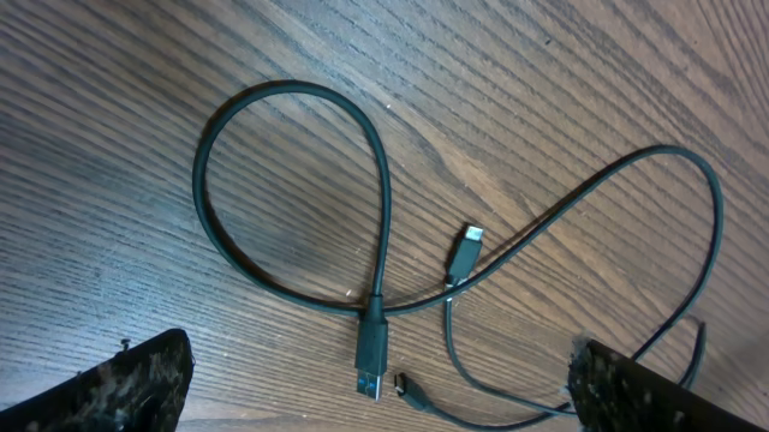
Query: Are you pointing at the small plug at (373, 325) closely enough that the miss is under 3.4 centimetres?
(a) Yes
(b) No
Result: (b) No
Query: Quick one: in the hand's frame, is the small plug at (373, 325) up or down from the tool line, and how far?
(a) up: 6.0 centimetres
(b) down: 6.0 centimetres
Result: (b) down: 6.0 centimetres
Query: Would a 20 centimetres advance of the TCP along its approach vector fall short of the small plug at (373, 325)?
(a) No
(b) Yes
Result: (a) No
